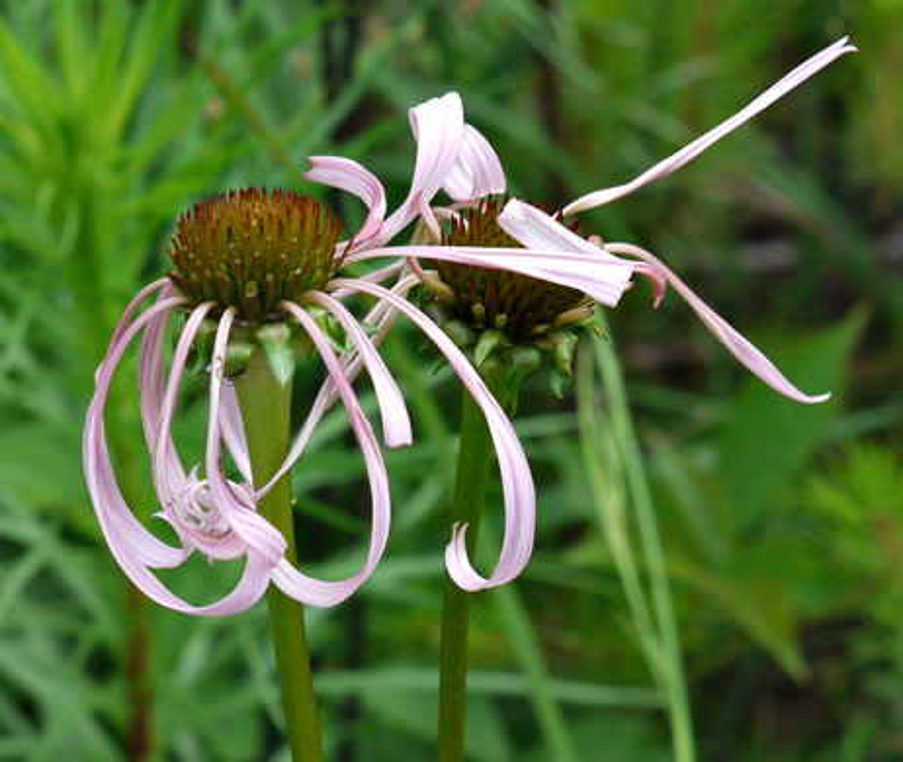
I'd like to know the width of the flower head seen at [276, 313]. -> 73 millimetres
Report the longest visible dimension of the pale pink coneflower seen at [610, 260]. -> 100 millimetres
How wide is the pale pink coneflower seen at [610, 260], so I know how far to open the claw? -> 68 millimetres
